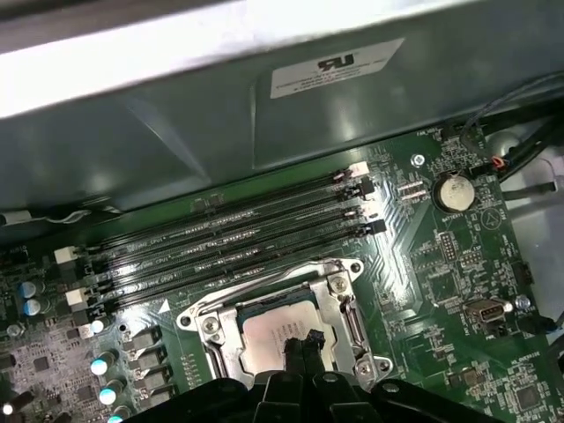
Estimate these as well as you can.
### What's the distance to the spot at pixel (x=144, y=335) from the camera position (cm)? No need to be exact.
It's about 18 centimetres away.

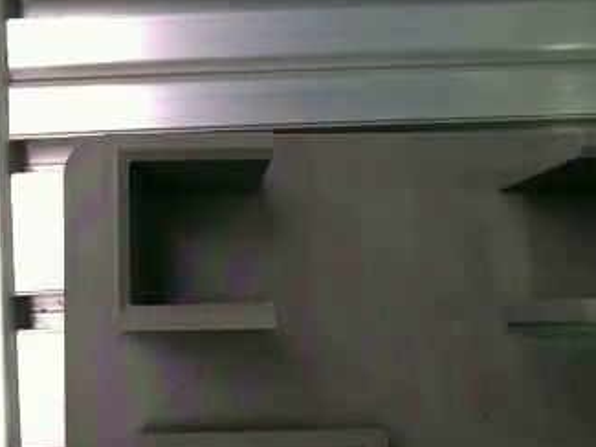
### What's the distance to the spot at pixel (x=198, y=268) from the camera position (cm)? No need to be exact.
It's about 18 centimetres away.

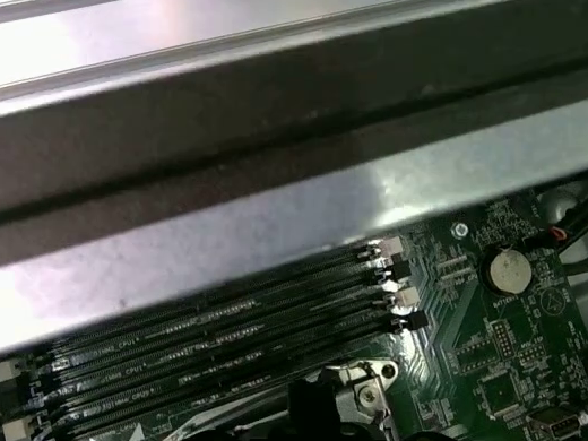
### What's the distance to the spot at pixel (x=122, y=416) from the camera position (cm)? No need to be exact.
It's about 17 centimetres away.

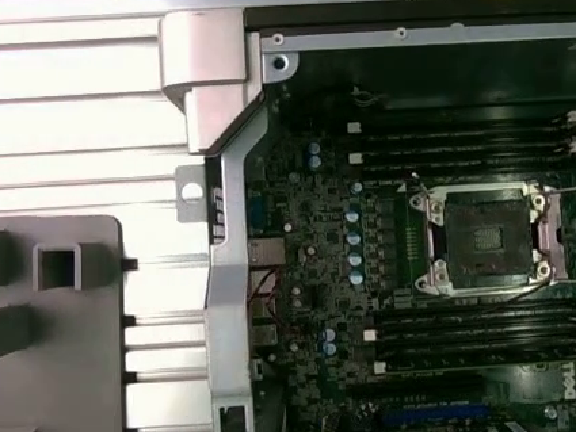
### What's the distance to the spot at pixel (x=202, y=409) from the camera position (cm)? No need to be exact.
It's about 38 centimetres away.

